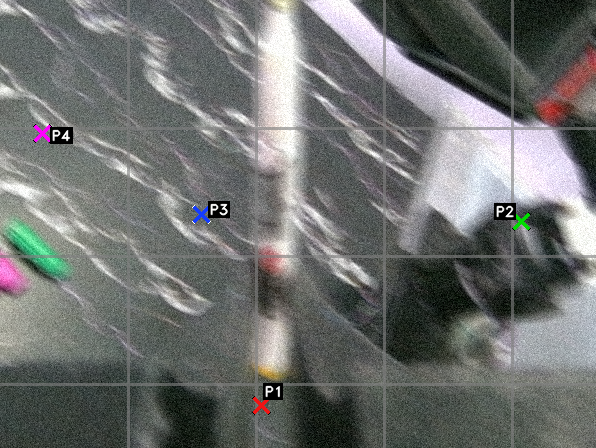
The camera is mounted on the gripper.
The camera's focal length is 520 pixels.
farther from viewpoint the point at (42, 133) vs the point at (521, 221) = point at (521, 221)
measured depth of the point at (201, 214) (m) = 0.394
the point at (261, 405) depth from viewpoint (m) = 0.363
